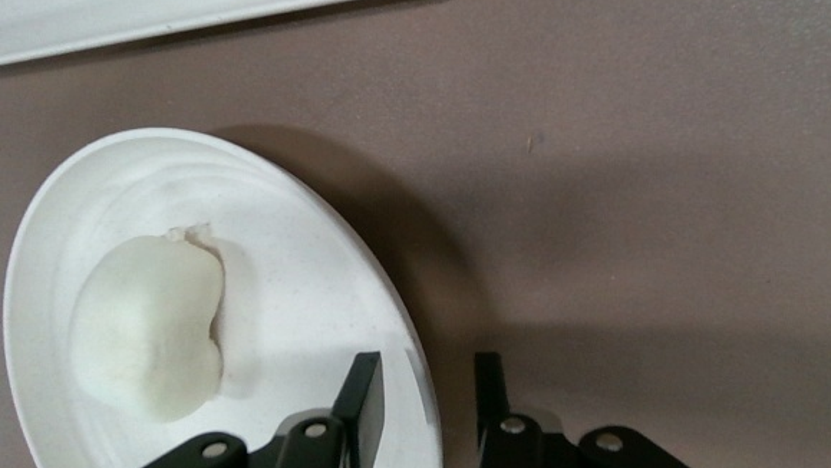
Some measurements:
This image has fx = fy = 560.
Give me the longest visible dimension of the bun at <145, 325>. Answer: 6.2cm
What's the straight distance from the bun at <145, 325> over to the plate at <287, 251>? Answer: 5.1cm
